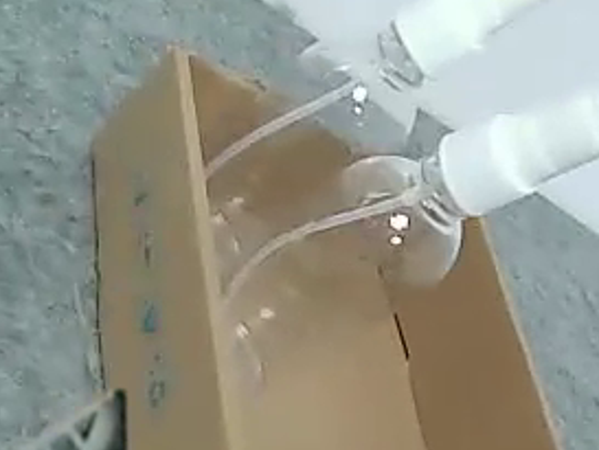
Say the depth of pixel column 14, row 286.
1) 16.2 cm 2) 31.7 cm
2) 31.7 cm
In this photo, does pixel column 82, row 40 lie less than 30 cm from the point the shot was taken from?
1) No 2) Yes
1) No
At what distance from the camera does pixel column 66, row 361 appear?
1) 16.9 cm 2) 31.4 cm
2) 31.4 cm
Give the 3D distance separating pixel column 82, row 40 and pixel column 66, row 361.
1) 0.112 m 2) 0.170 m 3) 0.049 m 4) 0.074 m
2) 0.170 m
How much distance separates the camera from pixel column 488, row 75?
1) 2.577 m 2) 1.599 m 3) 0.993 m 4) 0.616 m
4) 0.616 m
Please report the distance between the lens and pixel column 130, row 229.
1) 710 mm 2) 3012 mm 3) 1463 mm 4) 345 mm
4) 345 mm
